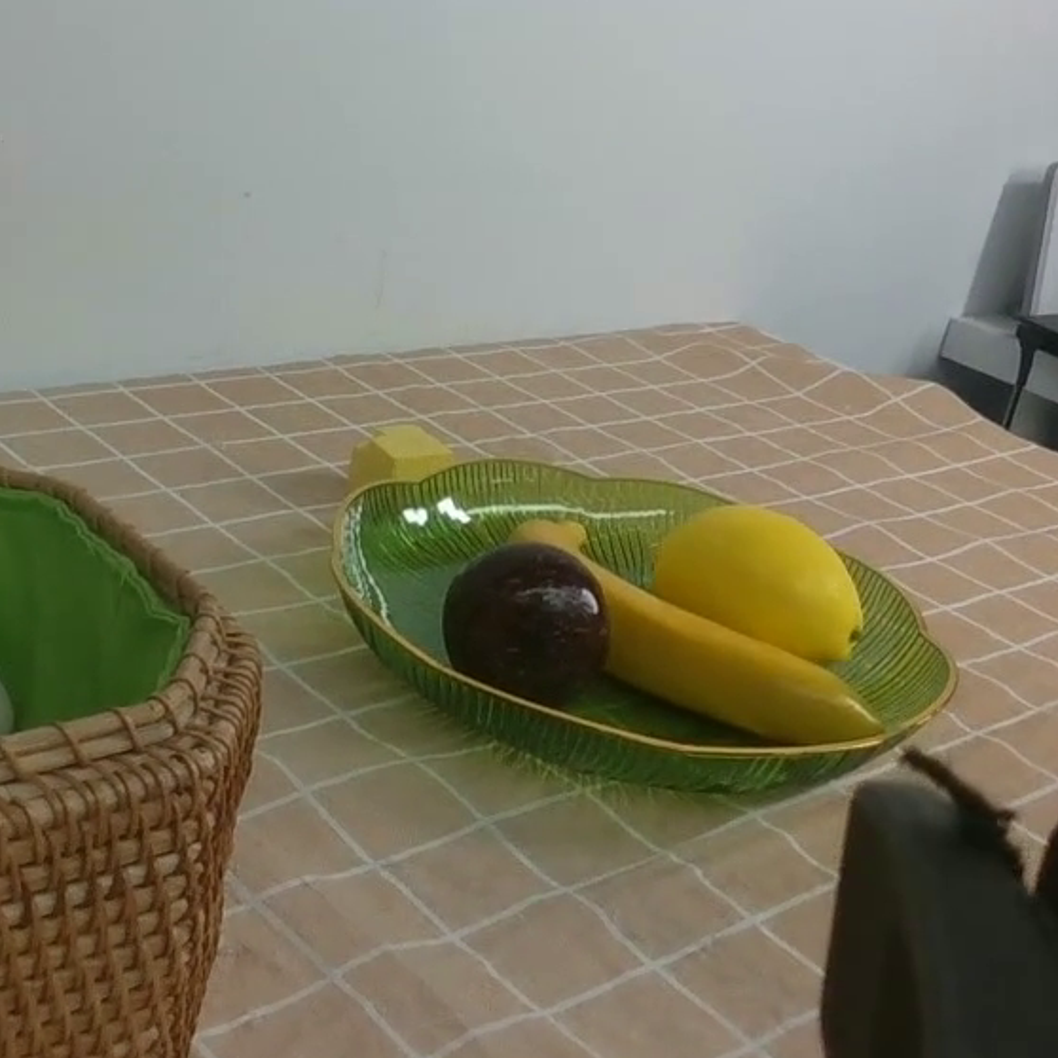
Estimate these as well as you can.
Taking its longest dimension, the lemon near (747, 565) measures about 9 cm.
